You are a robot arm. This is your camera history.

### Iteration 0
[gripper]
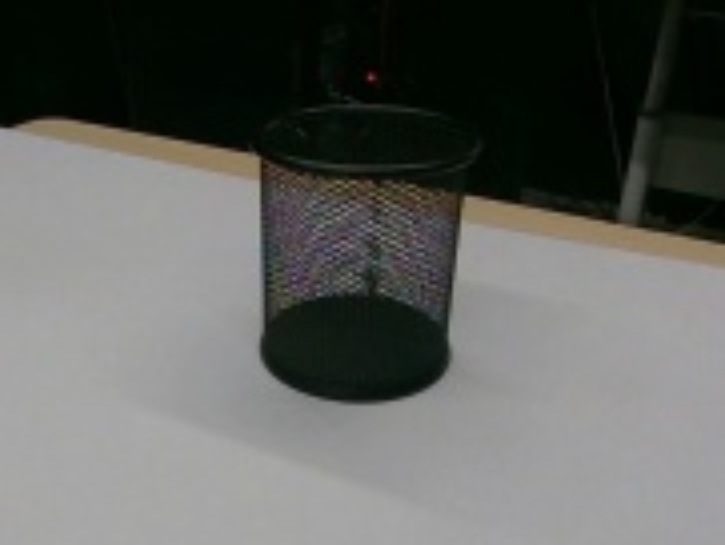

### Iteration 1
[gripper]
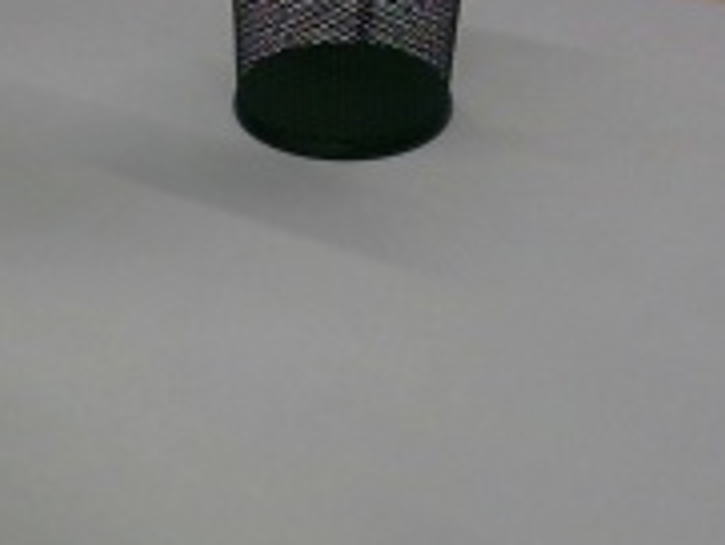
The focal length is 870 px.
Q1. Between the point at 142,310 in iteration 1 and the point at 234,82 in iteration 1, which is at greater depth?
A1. point at 234,82 in iteration 1

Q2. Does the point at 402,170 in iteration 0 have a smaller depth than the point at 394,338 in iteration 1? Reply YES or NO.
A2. NO

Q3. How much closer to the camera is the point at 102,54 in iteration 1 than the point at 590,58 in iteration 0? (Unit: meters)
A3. 1.510

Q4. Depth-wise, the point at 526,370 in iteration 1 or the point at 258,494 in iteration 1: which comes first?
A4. point at 258,494 in iteration 1

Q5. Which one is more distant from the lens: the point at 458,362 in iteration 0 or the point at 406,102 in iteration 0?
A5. point at 406,102 in iteration 0

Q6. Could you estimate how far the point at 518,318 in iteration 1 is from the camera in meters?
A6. 0.250

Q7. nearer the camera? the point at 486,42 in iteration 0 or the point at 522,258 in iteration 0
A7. point at 522,258 in iteration 0

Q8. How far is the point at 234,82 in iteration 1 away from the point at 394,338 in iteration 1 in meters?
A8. 0.162

